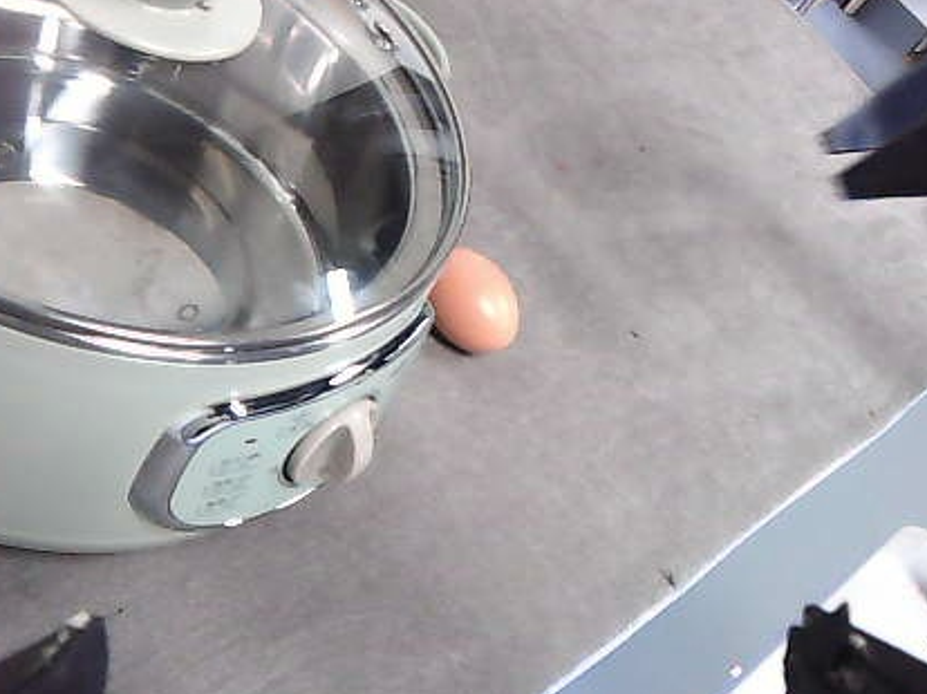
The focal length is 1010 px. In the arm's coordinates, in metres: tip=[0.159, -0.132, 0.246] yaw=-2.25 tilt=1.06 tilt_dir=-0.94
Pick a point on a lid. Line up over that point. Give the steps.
Lid: pixel (101, 126)
Where the gripper would land: below the picture
Offset right in the picture ≈ -0.076 m
Offset up in the picture ≈ 0.314 m
Picture right, in the arm's axes = (cos(yaw), sin(yaw)) = (cos(-2.25), sin(-2.25)) = (-0.628, -0.778)
Picture up, in the arm's axes = (-sin(yaw), cos(yaw)) = (0.778, -0.628)
Move = offset right · picture right + offset up · picture up = -0.076 · (-0.628, -0.778) + 0.314 · (0.778, -0.628) = (0.292, -0.138) m
Target = tip + move = (0.159, -0.132) + (0.292, -0.138) = (0.451, -0.270) m
Length of the move = √(0.292² + (-0.138)²) = 0.323 m
Lined up before the move (within 0.02 m)? 0.323 ≥ 0.02, so no
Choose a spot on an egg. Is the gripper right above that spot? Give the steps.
Egg: pixel (480, 301)
Where the gripper would land: below the picture
Offset right in the picture ≈ 0.114 m
Offset up in the picture ≈ 0.309 m
Picture right, in the arm's axes = (cos(yaw), sin(yaw)) = (cos(-2.25), sin(-2.25)) = (-0.628, -0.778)
Picture up, in the arm's axes = (-sin(yaw), cos(yaw)) = (0.778, -0.628)
Move = offset right · picture right + offset up · picture up = 0.114 · (-0.628, -0.778) + 0.309 · (0.778, -0.628) = (0.169, -0.283) m
Target = tip + move = (0.159, -0.132) + (0.169, -0.283) = (0.328, -0.415) m
Length of the move = √(0.169² + (-0.283)²) = 0.330 m
Lined up (within 0.02 m)? 0.330 ≥ 0.02, so no
